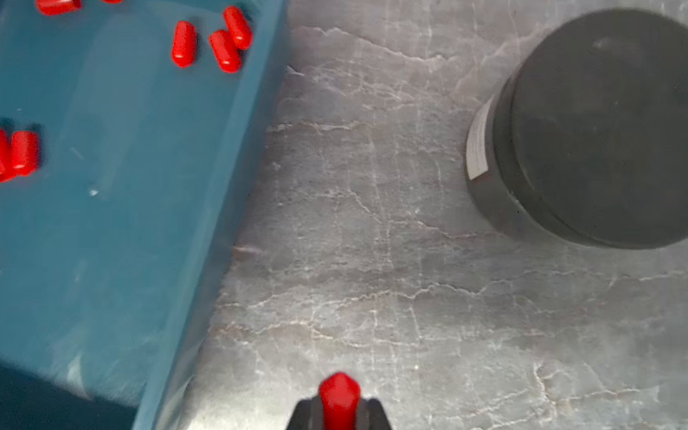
Pixel (323,132) appears at a camera distance of 18.2 centimeters.
Of pixel (584,123) and pixel (17,359), the one farther from the camera is pixel (17,359).
In this image, the depth of pixel (455,364) is roughly 17.6 centimeters.
As far as I can tell, pixel (47,54) is 18.6 centimeters from the camera.
Between pixel (323,132) and pixel (660,115), the distance is 12.0 centimeters.
